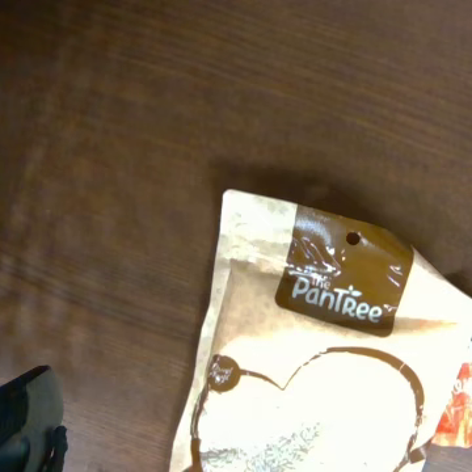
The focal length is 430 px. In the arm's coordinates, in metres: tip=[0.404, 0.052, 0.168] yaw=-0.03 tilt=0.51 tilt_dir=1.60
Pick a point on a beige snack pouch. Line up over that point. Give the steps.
Beige snack pouch: at (338, 325)
Going straight down, the gripper lands at: (281, 308)
Offset right in the image ≈ 0.033 m
Offset up in the image ≈ -0.010 m
Image right, in the arm's axes = (cos(yaw), sin(yaw)) = (cos(-0.03), sin(-0.03)) = (1.000, -0.030)
Image up, in the arm's axes = (-sin(yaw), cos(yaw)) = (0.030, 1.000)
Move = offset right · image right + offset up · image up = 0.033 · (1.000, -0.030) + (-0.010) · (0.030, 1.000) = (0.033, -0.011) m
Goal = tip + move = (0.404, 0.052) + (0.033, -0.011) = (0.437, 0.041) m
Distance to move = √(0.033² + (-0.011)²) = 0.035 m
Lined up to begin with (within 0.02 m)? 0.035 ≥ 0.02, so no
